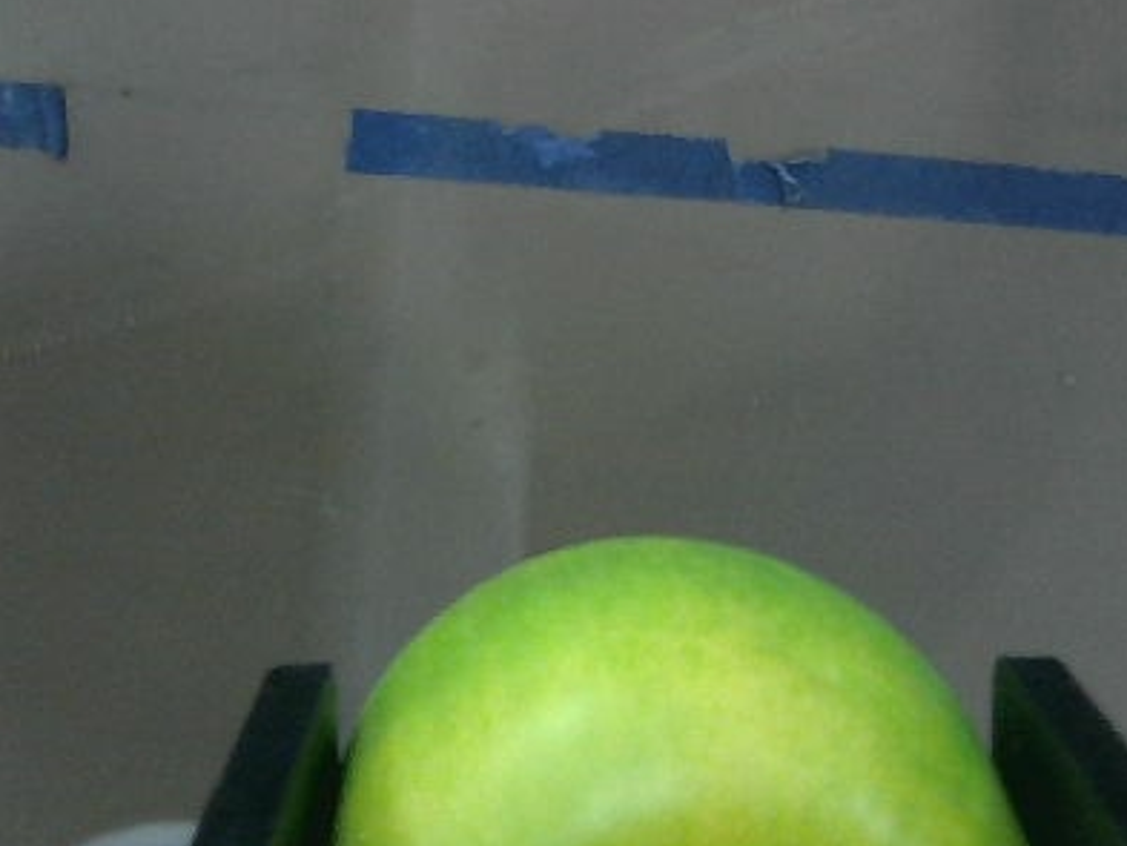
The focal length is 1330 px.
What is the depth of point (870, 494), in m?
0.22
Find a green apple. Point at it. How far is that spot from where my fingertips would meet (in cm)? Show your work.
Where the fingertips would meet: pixel (658, 711), depth ≈ 16.0 cm
Green apple: pixel (646, 724), depth ≈ 13.6 cm
Forward = object depth − fingertip depth = 13.6 − 16.0 = -2.4 cm
Right of the fingertips ≈ -0.3 cm
Down from the fingertips ≈ -0.8 cm
Straight-line distance = √(forward² + right² + down²) = √((-2.4)² + (-0.3)² + (-0.8)²) = 2.5 cm
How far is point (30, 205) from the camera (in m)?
0.20
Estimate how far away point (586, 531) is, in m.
0.21
